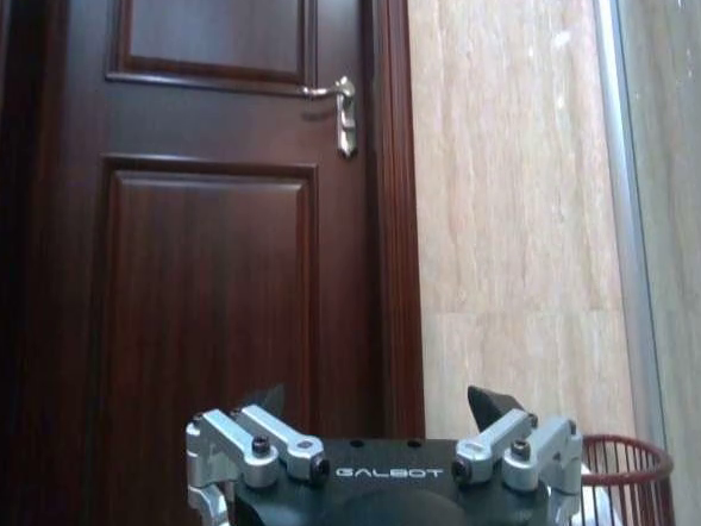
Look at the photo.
Depth-wise, of the point at 63,338 and the point at 602,481, the nearer is the point at 602,481.
The range from the camera to the point at 258,359 is 77.8cm.
Along the camera's viewing axis, the point at 67,94 is 77.3cm out.
